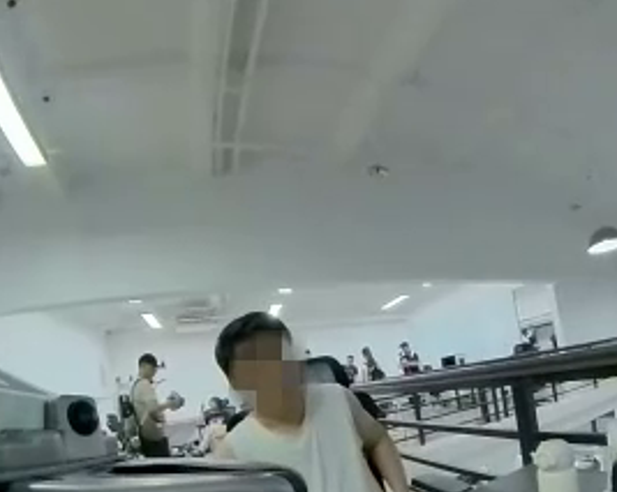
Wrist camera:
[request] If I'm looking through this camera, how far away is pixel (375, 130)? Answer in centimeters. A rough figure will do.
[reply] 363
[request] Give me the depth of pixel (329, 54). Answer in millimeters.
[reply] 2857
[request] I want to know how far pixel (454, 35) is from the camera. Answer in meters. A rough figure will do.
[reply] 2.64
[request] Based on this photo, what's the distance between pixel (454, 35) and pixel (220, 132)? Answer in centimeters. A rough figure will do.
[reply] 218
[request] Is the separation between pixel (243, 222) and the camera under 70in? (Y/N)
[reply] N
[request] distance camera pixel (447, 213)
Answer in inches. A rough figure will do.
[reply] 161
